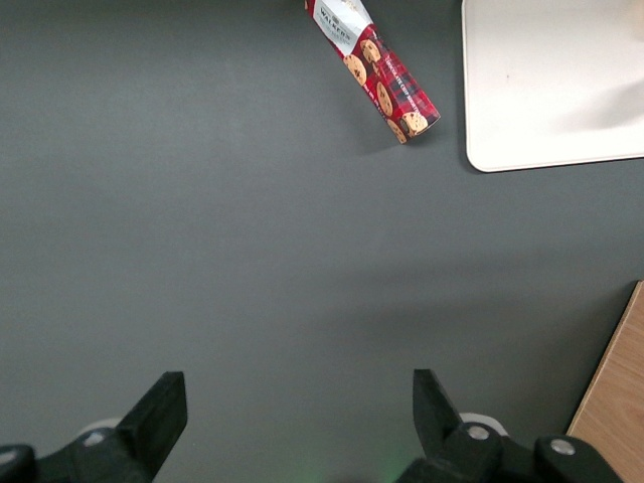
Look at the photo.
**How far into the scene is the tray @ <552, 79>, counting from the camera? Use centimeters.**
Approximately 56.8 centimeters

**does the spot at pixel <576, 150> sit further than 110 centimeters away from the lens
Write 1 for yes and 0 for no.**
0

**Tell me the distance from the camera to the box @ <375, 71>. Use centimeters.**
Approximately 51.4 centimeters

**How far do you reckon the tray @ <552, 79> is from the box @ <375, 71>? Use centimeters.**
Approximately 27.3 centimeters

